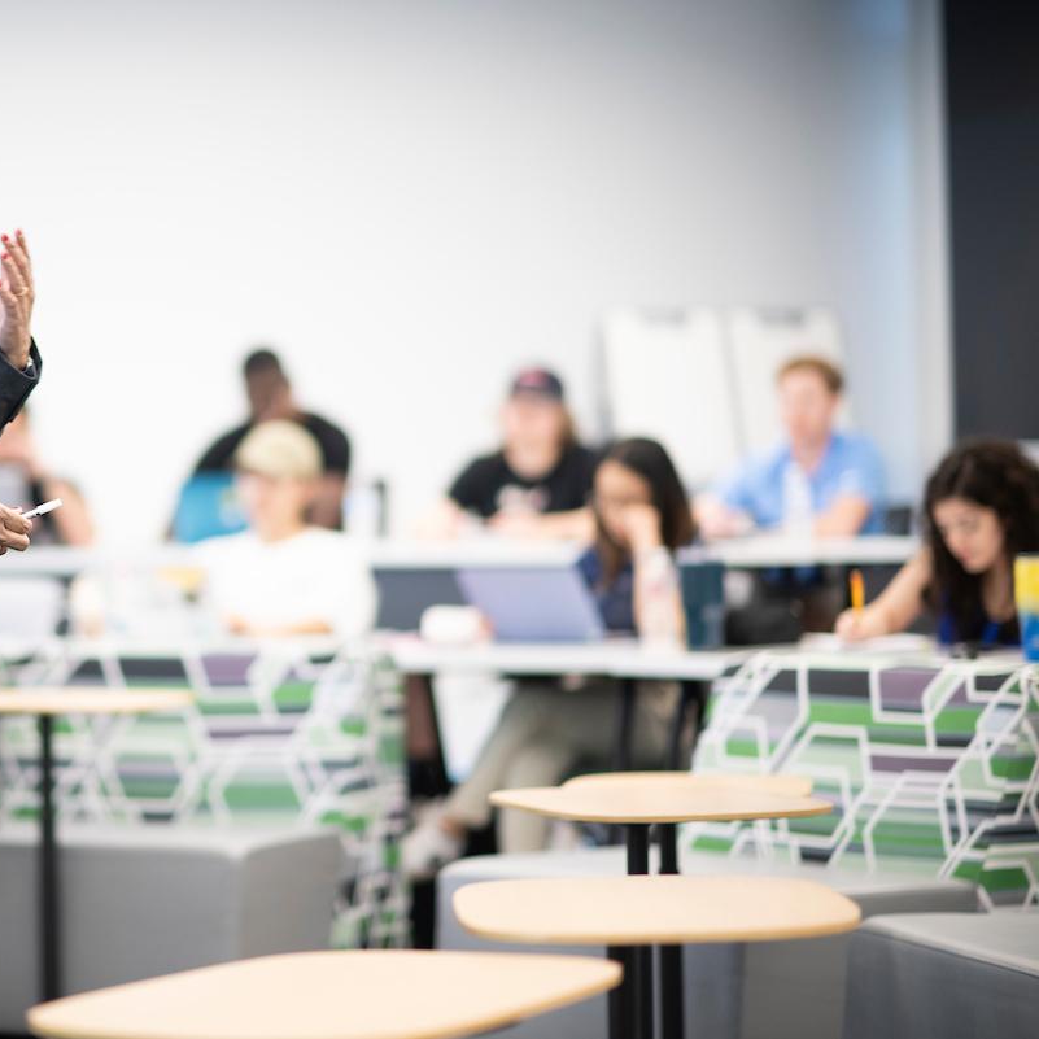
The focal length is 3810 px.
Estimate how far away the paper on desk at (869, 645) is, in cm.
694.0
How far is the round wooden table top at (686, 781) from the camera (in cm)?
475.4
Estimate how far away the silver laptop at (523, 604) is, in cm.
800.0
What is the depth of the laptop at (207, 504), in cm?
1285.9
